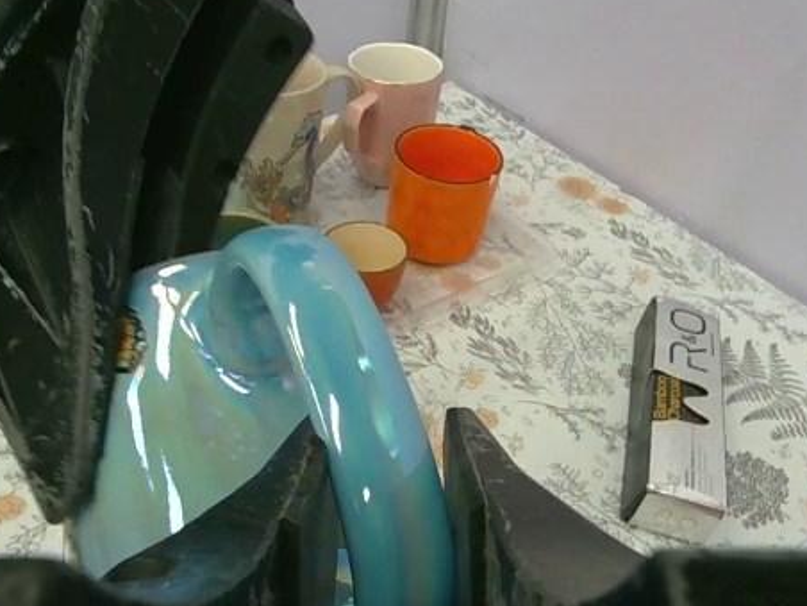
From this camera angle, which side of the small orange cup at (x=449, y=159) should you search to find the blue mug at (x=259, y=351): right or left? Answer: Left.
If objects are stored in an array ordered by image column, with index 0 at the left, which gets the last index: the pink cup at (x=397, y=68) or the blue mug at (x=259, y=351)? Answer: The pink cup.
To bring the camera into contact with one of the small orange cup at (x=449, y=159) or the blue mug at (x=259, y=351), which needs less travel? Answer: The blue mug.
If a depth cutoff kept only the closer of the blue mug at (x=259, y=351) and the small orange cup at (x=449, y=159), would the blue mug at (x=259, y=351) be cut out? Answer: No.
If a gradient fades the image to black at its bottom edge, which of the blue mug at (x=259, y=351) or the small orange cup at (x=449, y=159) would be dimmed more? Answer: The blue mug.
